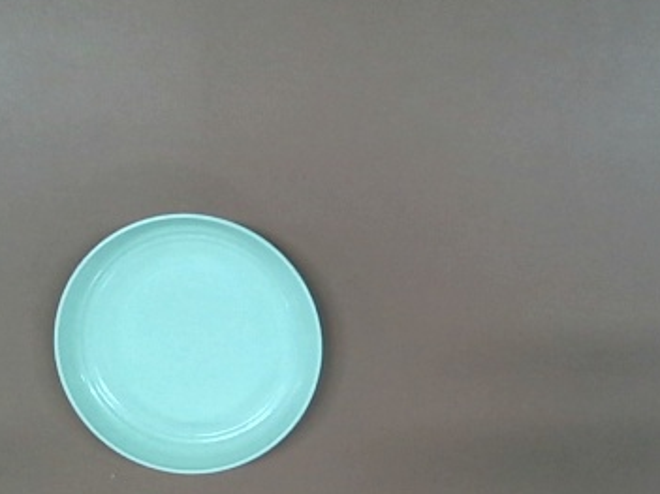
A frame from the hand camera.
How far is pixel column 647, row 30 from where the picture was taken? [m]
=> 0.548 meters from the camera.
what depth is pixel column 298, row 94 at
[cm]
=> 54.2 centimeters, roughly.
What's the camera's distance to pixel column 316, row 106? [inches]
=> Maybe 21.4 inches.
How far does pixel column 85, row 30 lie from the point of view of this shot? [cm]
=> About 53.2 centimeters.
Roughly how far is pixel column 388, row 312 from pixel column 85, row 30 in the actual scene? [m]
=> About 0.303 meters, straight-line.
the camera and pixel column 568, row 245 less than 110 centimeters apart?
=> Yep
